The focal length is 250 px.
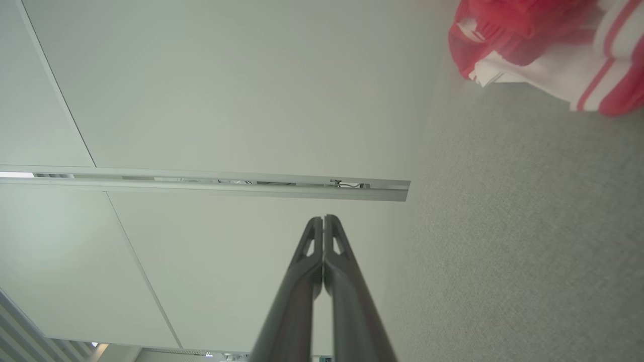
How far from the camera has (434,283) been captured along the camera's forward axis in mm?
305

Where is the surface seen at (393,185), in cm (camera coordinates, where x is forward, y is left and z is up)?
(74.4, -21.3, 4.9)

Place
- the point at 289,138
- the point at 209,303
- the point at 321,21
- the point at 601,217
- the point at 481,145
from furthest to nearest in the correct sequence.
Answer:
the point at 209,303, the point at 289,138, the point at 321,21, the point at 481,145, the point at 601,217

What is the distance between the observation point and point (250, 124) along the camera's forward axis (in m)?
0.663

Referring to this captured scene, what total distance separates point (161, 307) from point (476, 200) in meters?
1.236

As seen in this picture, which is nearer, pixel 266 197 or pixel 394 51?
pixel 394 51

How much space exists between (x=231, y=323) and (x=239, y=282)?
0.844ft

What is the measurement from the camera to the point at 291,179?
74.0cm

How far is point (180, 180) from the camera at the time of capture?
753mm

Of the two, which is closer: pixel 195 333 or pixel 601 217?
pixel 601 217

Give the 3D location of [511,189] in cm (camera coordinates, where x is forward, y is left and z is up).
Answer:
(19.1, -14.9, 1.0)

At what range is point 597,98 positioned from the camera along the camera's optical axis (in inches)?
4.68

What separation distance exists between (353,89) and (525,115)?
48.9cm

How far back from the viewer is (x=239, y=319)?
1.053m

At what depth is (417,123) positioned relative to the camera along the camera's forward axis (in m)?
0.651

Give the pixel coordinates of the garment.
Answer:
(551,47)

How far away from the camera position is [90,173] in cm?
74.2

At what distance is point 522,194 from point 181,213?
2.863ft
